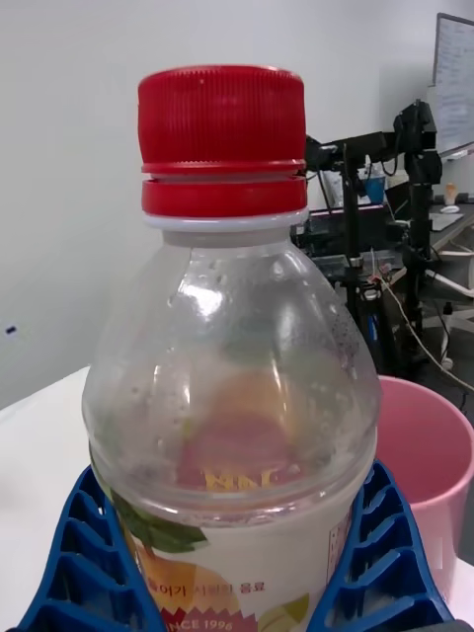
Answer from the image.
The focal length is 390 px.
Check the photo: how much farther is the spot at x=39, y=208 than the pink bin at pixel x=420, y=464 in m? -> 0.92 m.
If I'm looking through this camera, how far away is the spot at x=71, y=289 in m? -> 1.44 m.
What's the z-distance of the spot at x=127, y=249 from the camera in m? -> 1.56 m.
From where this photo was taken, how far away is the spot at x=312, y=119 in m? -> 2.20 m.
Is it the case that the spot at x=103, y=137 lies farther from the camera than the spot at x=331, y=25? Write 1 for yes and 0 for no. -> 0
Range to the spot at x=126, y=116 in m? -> 1.44 m.
